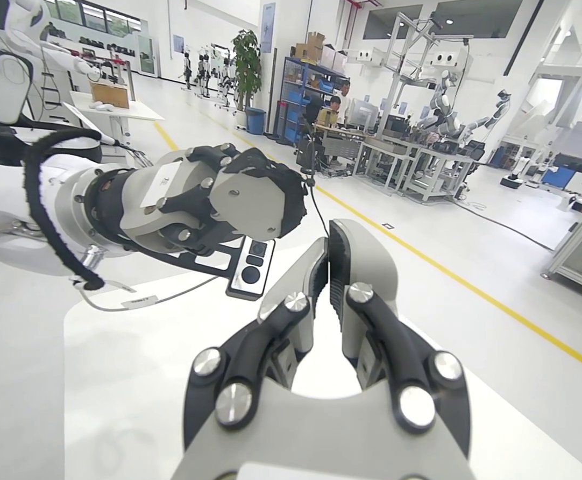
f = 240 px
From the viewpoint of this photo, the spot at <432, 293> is 179cm away.
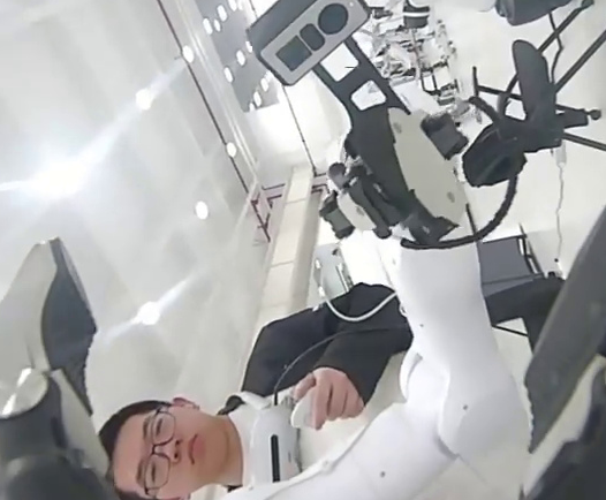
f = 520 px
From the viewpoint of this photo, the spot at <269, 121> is 726cm away.
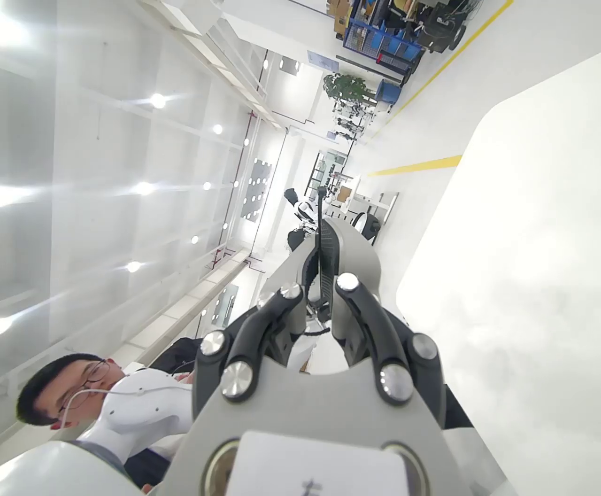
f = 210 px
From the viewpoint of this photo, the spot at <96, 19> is 280cm away.
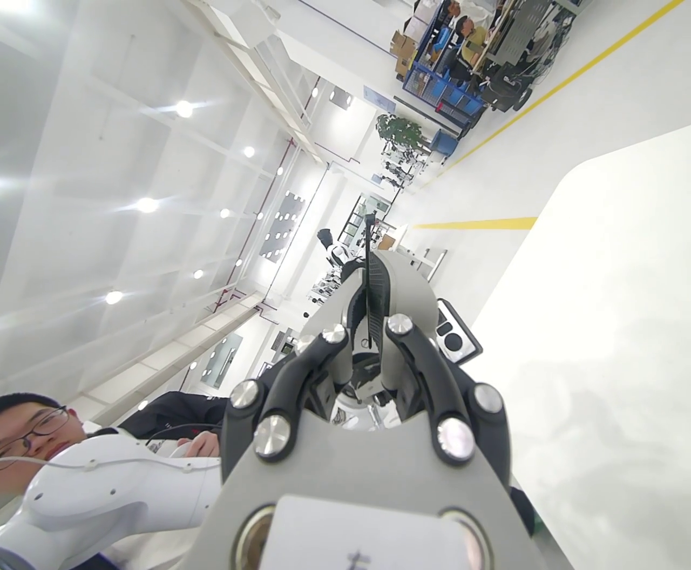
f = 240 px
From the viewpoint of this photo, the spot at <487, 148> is 335cm away.
